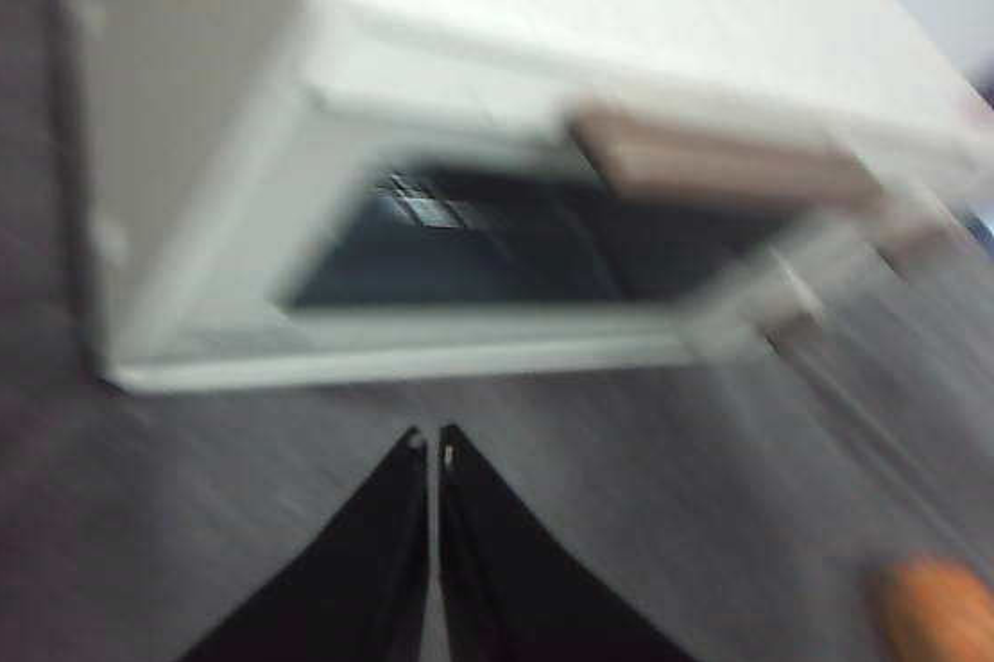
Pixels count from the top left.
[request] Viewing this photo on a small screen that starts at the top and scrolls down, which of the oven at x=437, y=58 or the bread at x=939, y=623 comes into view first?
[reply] the oven
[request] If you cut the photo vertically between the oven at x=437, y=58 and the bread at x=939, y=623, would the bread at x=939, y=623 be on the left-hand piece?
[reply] no
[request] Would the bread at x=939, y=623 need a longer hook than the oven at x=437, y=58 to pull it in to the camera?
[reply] yes
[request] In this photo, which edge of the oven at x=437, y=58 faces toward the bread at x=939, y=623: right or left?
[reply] right
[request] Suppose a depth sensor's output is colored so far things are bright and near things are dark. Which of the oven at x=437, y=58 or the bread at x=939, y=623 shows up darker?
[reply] the oven
